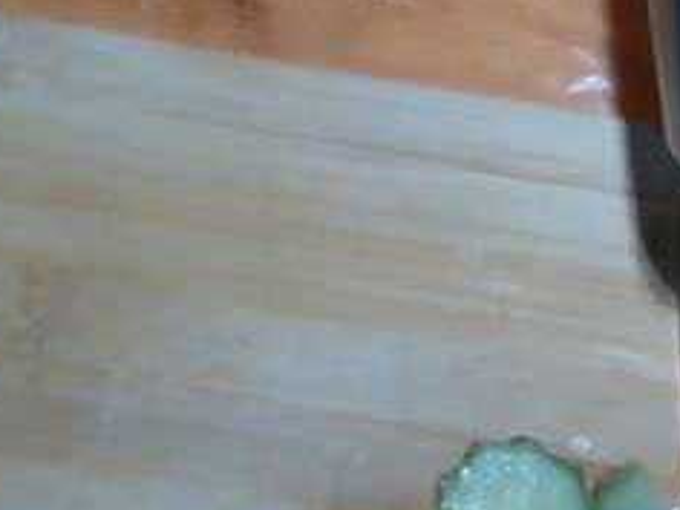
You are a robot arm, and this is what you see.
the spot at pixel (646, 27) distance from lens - 294 mm
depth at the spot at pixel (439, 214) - 281 mm
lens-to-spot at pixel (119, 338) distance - 292 mm
